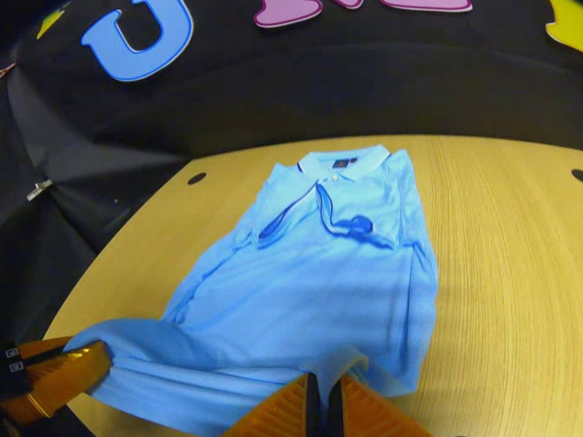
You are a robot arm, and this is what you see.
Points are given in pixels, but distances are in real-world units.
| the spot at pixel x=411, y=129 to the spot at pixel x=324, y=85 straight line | 21 cm |
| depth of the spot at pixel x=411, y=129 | 52 cm |
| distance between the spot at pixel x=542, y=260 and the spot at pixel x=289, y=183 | 41 cm |
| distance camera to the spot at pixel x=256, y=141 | 66 cm |
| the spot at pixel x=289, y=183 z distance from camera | 48 cm |
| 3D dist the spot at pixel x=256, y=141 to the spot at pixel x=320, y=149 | 17 cm |
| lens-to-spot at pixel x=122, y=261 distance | 49 cm |
